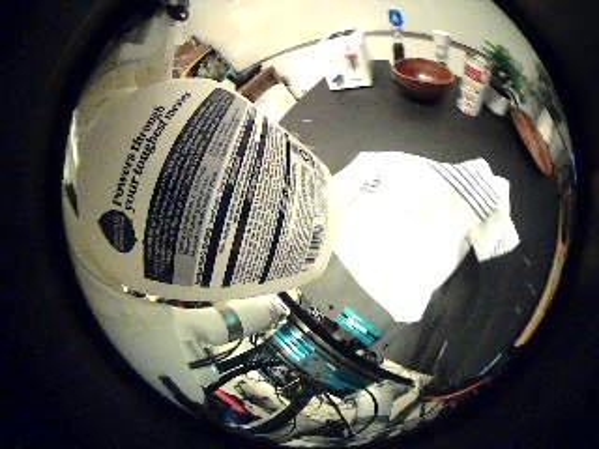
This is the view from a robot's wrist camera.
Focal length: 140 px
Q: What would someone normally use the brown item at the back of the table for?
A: It is normally used for holding or serving food.
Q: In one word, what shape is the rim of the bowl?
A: Round
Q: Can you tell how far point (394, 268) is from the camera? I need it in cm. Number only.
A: 19.7
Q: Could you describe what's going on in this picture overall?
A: A fisheye view looks over a dark tabletop with a white striped cloth lying on it, while a large printed label fills much of the left side. A brown bowl, some containers and a green plant stand toward the back of the table. Robotic hardware with cables is visible at the bottom.
